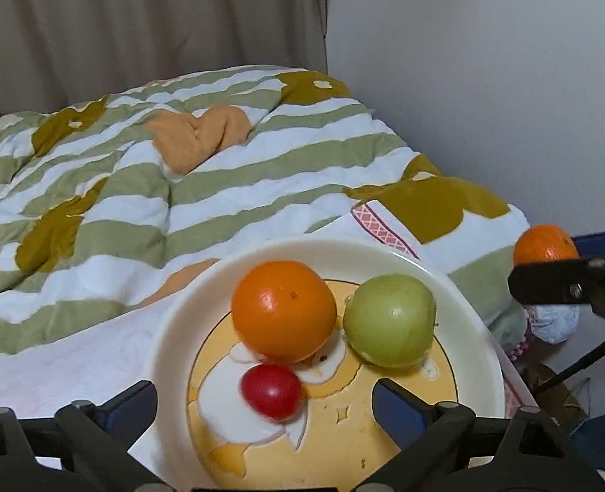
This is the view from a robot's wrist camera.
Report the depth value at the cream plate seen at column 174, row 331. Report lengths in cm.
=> 20.1
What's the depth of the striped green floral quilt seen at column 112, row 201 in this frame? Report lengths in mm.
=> 544
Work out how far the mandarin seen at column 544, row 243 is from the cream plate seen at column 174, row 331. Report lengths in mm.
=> 197
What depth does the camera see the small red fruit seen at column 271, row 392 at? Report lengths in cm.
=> 18.1
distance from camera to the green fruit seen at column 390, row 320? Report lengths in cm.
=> 19.2
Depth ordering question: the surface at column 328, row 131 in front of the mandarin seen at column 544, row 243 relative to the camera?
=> No.
